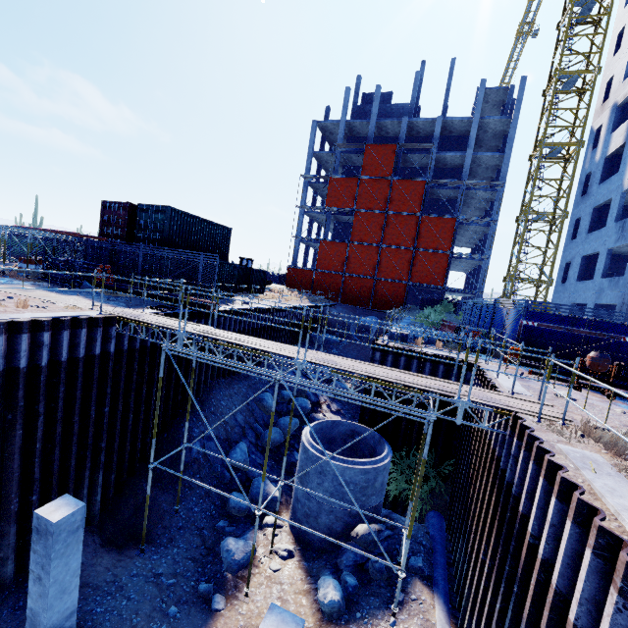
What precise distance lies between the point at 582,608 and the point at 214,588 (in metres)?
9.84

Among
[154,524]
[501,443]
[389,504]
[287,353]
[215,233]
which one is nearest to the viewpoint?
[501,443]

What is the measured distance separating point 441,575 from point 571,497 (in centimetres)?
702

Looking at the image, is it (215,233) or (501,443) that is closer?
(501,443)

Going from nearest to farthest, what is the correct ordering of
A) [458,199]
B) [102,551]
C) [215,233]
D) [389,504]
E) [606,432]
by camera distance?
[606,432] → [102,551] → [389,504] → [215,233] → [458,199]

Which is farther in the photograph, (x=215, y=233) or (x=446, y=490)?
(x=215, y=233)

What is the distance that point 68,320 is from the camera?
9.12 metres

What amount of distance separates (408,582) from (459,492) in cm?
319

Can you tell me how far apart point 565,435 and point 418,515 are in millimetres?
8978

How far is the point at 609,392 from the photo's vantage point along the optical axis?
30.5ft

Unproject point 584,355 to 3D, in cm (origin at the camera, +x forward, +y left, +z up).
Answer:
(1182, -1018, -157)

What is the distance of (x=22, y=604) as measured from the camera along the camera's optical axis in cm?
862

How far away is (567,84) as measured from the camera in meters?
24.0

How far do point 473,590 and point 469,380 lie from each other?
6.66 m

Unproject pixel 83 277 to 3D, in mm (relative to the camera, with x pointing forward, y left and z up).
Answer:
(16984, 12446, 1990)

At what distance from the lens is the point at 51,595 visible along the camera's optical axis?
6.25m

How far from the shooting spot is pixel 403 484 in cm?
1249

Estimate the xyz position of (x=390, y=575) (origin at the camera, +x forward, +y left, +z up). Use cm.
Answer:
(890, -216, -741)

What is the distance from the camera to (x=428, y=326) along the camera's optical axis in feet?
83.4

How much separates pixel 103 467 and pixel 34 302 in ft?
20.1

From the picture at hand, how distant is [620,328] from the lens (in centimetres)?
1126

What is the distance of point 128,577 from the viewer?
9.62 meters

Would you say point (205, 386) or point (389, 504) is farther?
point (205, 386)
